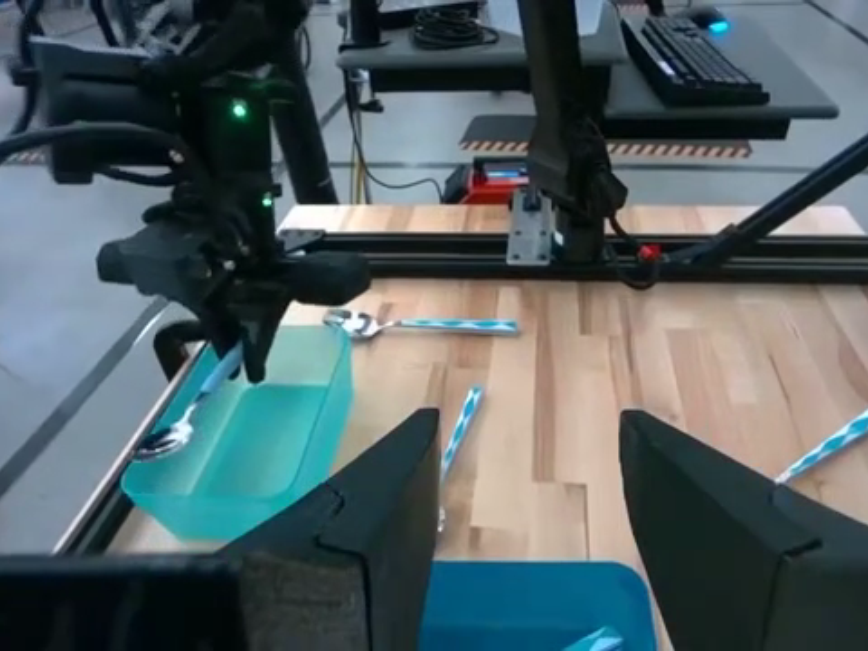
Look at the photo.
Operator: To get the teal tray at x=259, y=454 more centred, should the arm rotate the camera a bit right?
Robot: no
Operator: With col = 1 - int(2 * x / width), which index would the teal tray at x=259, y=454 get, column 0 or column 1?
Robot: column 1
